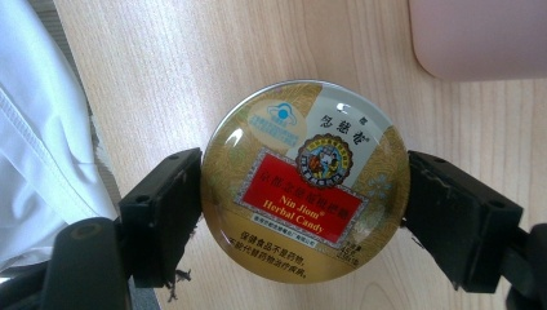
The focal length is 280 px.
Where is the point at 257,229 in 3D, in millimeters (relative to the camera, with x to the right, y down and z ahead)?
(-5, 23, 87)

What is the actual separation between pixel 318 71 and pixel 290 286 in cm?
12.5

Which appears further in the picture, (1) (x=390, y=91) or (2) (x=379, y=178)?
(1) (x=390, y=91)

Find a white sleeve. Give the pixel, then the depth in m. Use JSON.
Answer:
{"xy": [39, 141], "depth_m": 0.192}

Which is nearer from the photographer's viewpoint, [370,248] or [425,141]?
[370,248]

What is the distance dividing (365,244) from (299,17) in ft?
0.360

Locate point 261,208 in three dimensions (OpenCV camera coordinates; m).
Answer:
(-0.004, 0.016, 0.086)

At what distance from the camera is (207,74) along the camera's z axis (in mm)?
142

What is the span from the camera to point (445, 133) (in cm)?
15.3

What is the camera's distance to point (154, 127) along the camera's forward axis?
0.147 metres

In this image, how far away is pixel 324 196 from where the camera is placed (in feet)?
0.278

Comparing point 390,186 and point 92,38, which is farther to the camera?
point 92,38

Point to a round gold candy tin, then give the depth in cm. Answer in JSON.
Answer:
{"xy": [305, 180], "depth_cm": 8.4}

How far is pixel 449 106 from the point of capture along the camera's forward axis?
15.0 centimetres

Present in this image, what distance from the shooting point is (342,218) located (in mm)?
86

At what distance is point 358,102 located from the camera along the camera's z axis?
0.080 m

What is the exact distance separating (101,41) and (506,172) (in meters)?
0.230

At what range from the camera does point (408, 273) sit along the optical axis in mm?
170

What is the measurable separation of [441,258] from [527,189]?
0.132 meters
